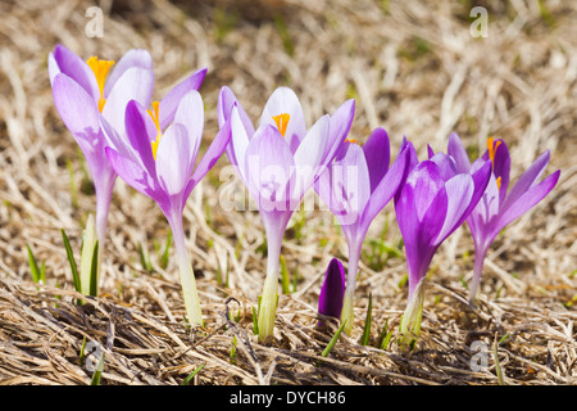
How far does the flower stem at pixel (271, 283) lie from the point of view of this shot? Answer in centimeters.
Looks like 31.7 centimeters.

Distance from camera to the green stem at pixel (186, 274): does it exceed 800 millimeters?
No.

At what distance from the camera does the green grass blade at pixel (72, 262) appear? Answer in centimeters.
I'd estimate 34.8 centimeters.

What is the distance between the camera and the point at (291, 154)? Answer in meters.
0.297 meters, roughly.

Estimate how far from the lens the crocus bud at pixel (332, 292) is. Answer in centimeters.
It's about 32.8 centimeters away.

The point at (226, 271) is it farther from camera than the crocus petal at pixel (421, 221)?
Yes.

